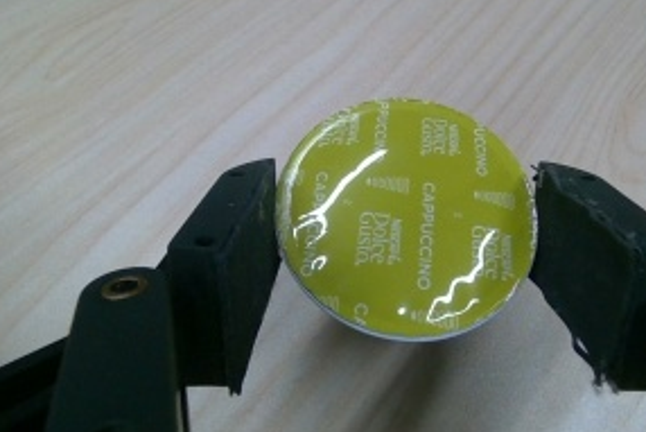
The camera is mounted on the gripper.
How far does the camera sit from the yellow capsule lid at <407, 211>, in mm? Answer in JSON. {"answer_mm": 84}
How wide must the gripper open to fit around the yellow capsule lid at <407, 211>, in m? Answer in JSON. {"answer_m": 0.045}
